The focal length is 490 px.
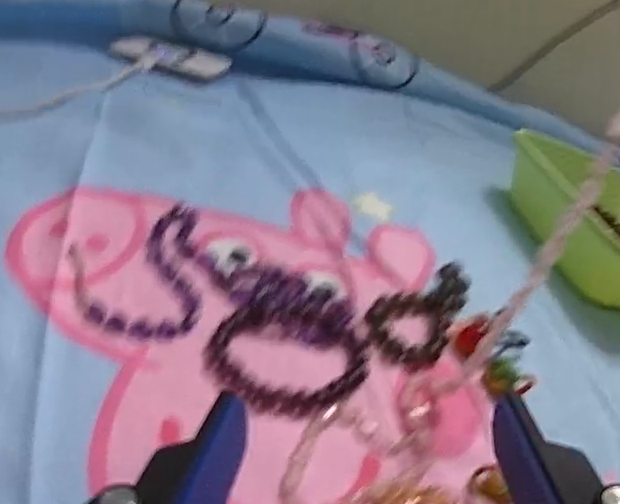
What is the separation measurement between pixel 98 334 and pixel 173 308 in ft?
0.109

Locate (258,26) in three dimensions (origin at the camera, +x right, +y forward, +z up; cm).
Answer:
(-4.8, 39.5, 19.4)

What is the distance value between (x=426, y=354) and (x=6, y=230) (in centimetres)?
19.8

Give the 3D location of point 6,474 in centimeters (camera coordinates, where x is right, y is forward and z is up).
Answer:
(-9.5, 11.9, -6.5)

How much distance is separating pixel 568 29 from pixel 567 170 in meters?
0.211

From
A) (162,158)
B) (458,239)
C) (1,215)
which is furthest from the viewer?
(458,239)

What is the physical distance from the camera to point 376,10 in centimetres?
43.3

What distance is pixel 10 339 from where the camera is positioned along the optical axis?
15.5 cm

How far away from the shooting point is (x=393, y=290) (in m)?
0.242

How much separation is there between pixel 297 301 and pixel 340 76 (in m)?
0.283

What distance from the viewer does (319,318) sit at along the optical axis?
0.692 ft

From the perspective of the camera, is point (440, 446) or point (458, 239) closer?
point (440, 446)

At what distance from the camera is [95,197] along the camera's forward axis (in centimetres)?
22.7

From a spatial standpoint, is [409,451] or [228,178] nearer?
[409,451]

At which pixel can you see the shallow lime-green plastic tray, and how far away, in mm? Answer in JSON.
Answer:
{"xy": [610, 254], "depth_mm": 262}

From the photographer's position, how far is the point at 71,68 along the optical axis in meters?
0.322

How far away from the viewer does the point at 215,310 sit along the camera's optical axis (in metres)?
0.198

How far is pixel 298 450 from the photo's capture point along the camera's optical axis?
0.527ft
